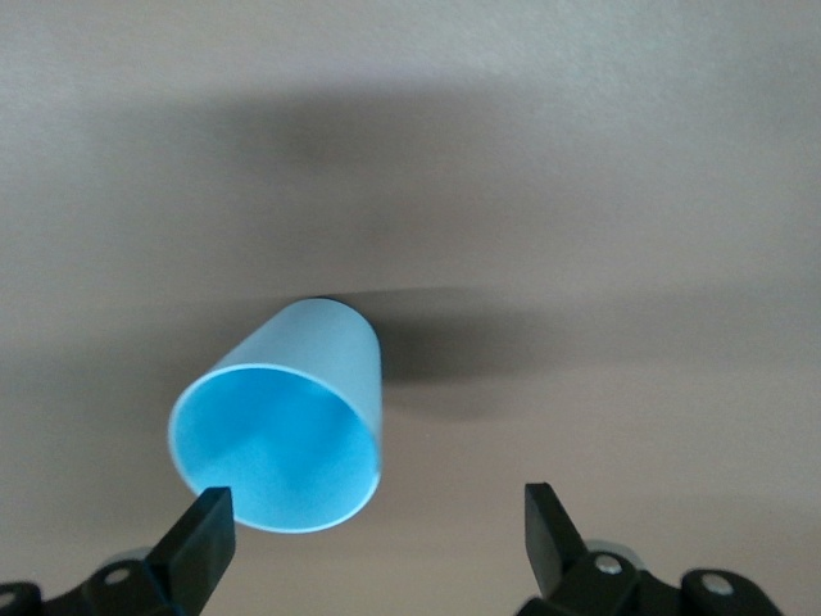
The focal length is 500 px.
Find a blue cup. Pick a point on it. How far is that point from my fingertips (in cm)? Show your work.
Where the fingertips would meet: at (381, 490), depth ≈ 16.4 cm
Blue cup: at (280, 424), depth ≈ 24.0 cm
Forward = object depth - fingertip depth = 24.0 - 16.4 = 7.6 cm
Right of the fingertips ≈ -5.4 cm
Down from the fingertips ≈ -0.5 cm
Distance = sqrt(forward^2 + right^2 + down^2) = sqrt(7.6^2 + (-5.4)^2 + (-0.5)^2) = 9.3 cm
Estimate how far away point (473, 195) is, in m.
0.216
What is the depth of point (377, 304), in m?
0.241
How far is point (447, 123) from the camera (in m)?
0.204
